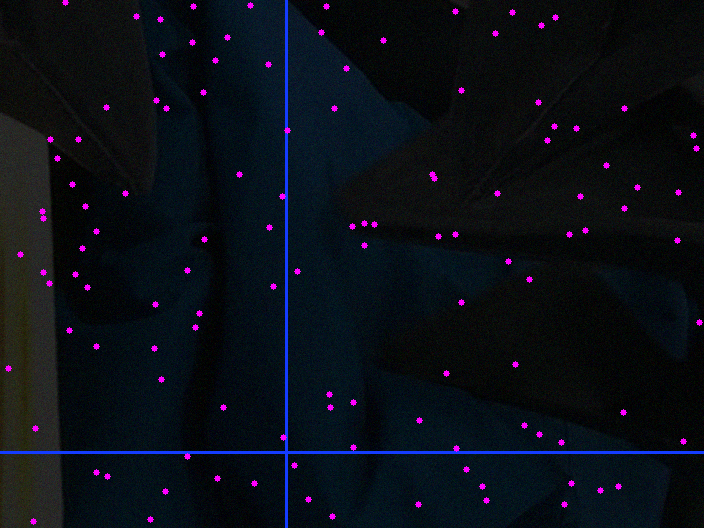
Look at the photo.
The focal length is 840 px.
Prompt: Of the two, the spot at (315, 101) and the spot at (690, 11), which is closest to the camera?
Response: The spot at (690, 11), by the look of it.

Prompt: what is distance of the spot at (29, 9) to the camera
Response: Roughly 7.6 cm.

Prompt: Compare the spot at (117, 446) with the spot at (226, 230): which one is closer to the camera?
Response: The spot at (117, 446) is nearer the lens.

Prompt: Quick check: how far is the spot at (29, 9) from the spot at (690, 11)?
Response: Best guess: 5.8 cm.

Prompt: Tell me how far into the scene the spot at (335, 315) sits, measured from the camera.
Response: Somewhere near 19.9 cm.

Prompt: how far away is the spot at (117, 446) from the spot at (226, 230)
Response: Close to 6.2 cm.

